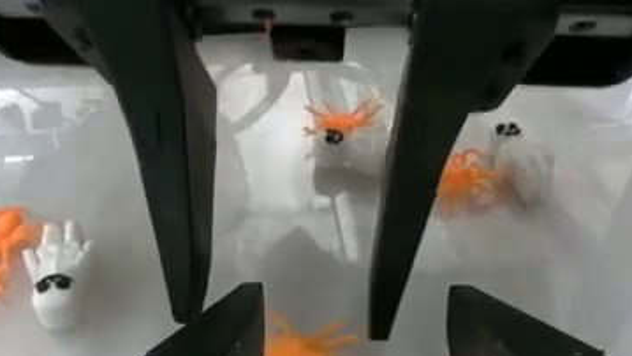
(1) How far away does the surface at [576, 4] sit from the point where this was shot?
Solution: The depth is 13.2 cm.
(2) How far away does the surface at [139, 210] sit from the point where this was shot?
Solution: The depth is 18.4 cm.
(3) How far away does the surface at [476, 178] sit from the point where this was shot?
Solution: The depth is 19.5 cm.
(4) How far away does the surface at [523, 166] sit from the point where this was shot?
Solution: The depth is 19.2 cm.
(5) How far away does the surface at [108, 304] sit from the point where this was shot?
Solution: The depth is 15.1 cm.
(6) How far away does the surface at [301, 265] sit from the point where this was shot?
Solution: The depth is 16.4 cm.
